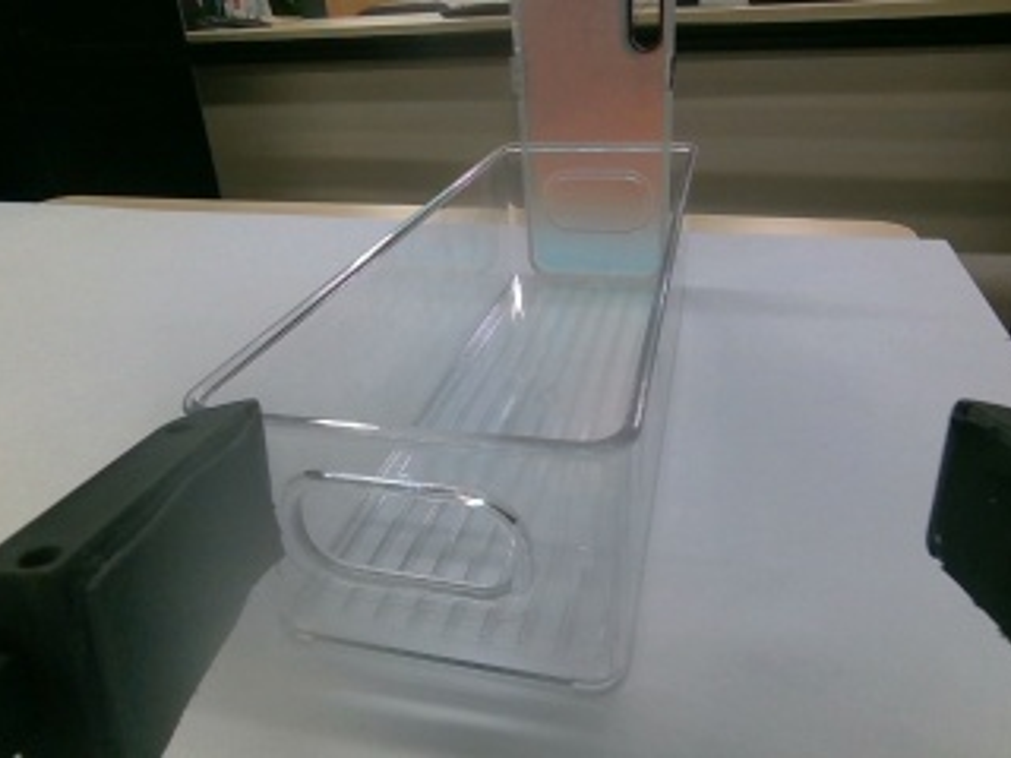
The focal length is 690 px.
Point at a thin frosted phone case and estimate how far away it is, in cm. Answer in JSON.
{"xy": [589, 42], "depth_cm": 31.3}
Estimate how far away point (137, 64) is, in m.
1.19
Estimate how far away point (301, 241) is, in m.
0.46
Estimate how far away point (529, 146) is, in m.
0.34
